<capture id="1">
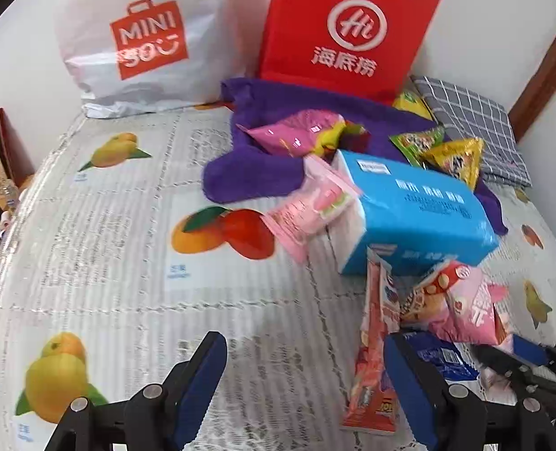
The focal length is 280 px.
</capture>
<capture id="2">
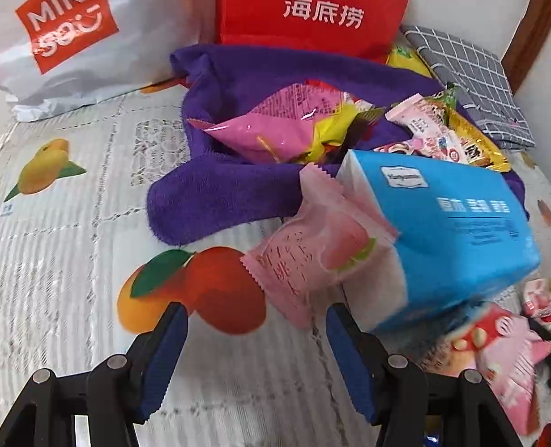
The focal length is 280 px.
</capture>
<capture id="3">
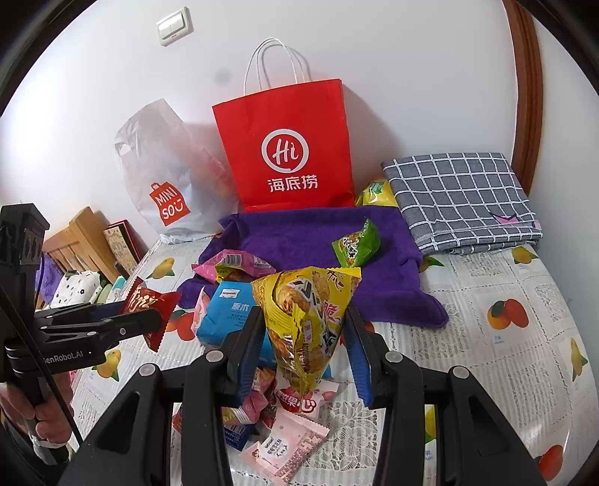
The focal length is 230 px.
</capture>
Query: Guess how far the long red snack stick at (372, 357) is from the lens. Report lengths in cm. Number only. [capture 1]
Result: 14.7
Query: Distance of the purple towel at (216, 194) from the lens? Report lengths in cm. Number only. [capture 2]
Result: 14.8
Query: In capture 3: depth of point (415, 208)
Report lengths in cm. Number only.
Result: 36.4
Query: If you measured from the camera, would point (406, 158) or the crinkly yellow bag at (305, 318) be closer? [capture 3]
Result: crinkly yellow bag at (305, 318)
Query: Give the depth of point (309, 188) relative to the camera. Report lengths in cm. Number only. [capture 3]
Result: 42.0
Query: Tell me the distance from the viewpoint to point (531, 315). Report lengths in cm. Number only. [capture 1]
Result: 21.3
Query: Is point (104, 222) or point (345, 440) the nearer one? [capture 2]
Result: point (345, 440)
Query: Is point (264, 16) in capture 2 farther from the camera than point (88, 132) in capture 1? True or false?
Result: False.
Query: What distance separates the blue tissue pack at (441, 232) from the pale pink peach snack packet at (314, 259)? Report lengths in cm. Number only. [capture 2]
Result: 6.4
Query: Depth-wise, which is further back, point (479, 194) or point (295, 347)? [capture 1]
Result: point (479, 194)
